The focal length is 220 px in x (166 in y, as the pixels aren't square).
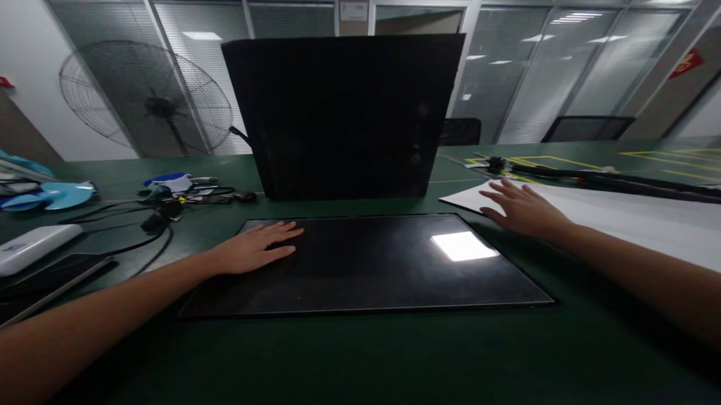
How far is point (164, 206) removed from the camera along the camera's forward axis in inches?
20.30

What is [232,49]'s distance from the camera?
0.363m

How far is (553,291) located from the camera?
1.014 feet

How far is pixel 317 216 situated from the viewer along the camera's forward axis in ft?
1.625

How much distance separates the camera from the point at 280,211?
509 mm

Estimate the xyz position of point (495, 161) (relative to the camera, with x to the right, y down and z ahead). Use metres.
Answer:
(0.481, -0.195, 0.861)

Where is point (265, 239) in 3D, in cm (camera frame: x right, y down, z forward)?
(-15.7, 8.1, 35.3)

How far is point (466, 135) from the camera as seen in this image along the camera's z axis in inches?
81.81

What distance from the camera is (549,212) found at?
15.92 inches

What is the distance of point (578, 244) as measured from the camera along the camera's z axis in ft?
1.144

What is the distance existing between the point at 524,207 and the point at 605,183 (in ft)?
1.614

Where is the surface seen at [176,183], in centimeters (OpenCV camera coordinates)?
(-54.0, -7.5, 60.3)

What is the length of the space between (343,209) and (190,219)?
359mm

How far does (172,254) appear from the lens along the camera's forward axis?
1.228 feet
